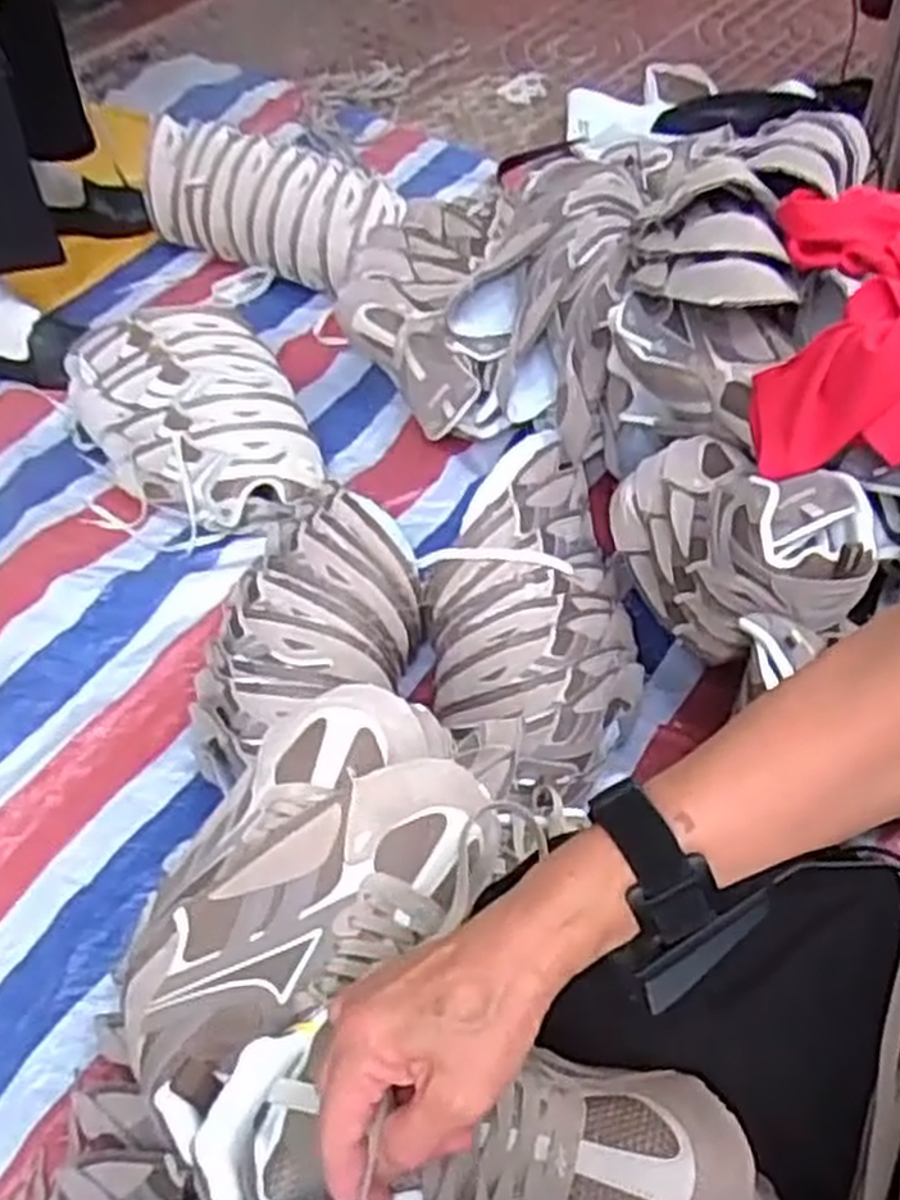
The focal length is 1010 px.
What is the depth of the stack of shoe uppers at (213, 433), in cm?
113.6
